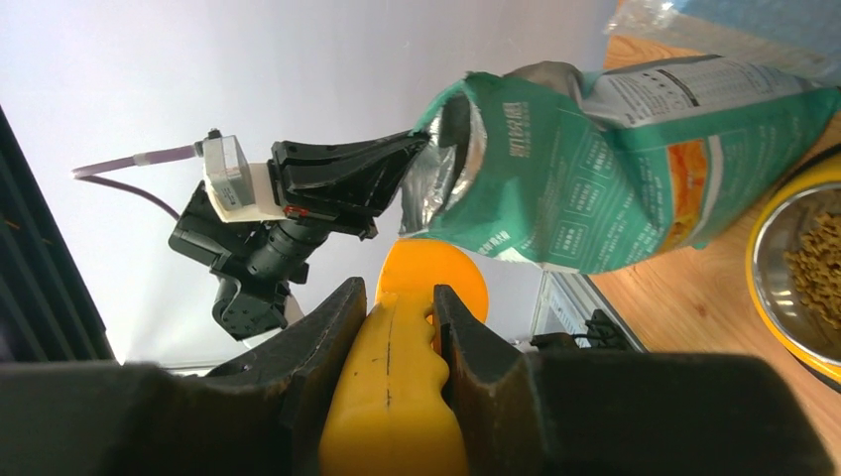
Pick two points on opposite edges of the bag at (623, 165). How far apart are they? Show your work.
True size ≈ 33.2 cm
Edges: (407, 174), (798, 158)
Size in the image = sqrt((798 - 407)^2 + (174 - 158)^2) = 391 px
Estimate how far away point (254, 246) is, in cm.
40.3
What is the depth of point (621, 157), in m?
0.330
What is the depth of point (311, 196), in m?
0.349
